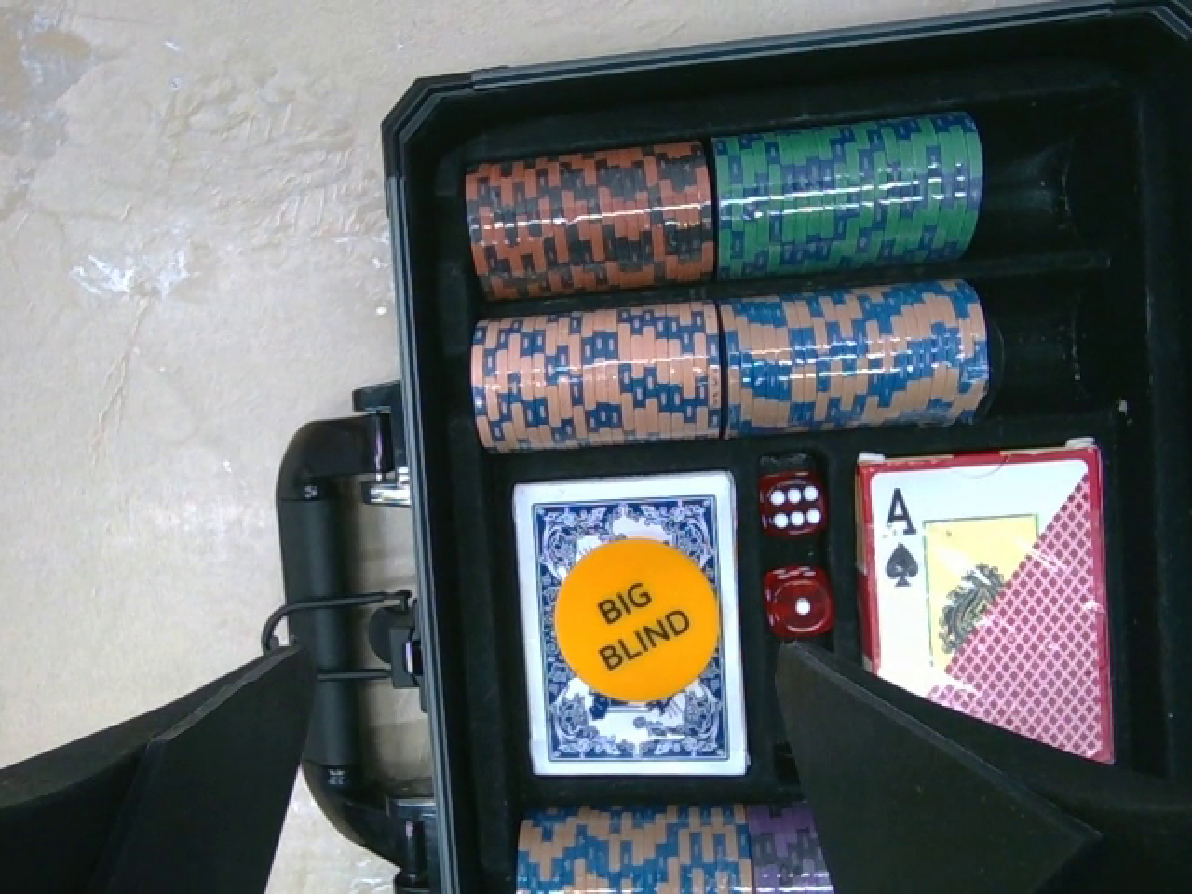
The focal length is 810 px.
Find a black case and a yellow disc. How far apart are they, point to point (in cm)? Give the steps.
Black case: pixel (1150, 280), depth ≈ 20.9 cm
Yellow disc: pixel (634, 606), depth ≈ 24.0 cm
Difference across the image ≈ 16.0 cm
Depth difference = 24.0 − 20.9 = 3.1 cm
Straight-line distance = √(difference across the image² + depth difference²) = √(16.0² + 3.1²) = 16.3 cm
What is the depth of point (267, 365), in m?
0.282
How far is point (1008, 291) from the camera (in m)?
0.231
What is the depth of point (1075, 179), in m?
0.232
